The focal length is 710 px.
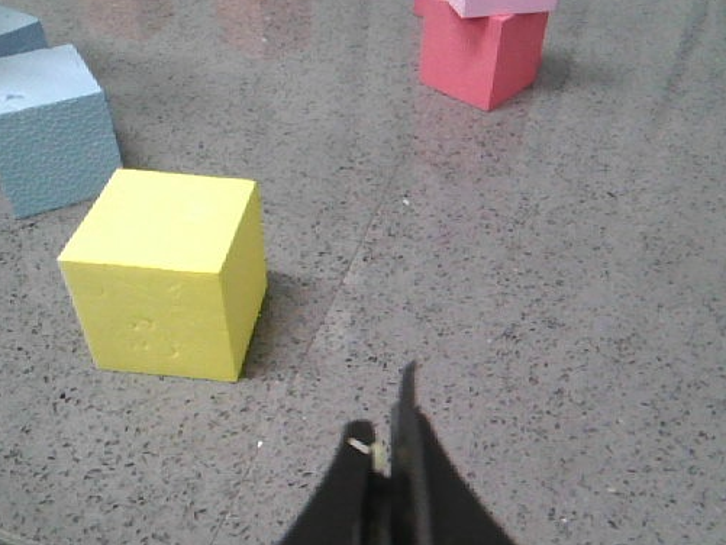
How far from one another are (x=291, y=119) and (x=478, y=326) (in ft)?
0.683

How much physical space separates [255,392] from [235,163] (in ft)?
0.567

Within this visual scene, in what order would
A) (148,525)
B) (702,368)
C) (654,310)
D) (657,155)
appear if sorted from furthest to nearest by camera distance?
(657,155) > (654,310) > (702,368) > (148,525)

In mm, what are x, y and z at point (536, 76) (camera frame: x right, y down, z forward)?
(126, -142, 517)

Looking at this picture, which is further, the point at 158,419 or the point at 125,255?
the point at 158,419

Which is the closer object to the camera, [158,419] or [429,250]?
[158,419]

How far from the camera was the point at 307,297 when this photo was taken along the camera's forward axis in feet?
1.114

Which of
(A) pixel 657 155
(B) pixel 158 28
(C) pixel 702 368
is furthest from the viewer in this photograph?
(B) pixel 158 28

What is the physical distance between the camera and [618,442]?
28.2cm

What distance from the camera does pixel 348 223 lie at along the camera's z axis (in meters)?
0.383

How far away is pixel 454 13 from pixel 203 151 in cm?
18.0

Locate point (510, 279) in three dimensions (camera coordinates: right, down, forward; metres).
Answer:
(0.073, 0.003, 0.353)

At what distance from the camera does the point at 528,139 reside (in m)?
0.450

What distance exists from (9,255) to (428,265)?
8.15 inches

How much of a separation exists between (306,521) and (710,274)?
331 millimetres

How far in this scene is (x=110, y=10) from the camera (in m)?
0.579

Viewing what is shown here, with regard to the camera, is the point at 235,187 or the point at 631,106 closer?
the point at 235,187

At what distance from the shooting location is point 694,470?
0.273 meters

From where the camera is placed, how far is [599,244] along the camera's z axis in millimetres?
374

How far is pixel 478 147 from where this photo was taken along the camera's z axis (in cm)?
44.3

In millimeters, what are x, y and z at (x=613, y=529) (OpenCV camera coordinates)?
(89, 92, 254)

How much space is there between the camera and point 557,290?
347 millimetres
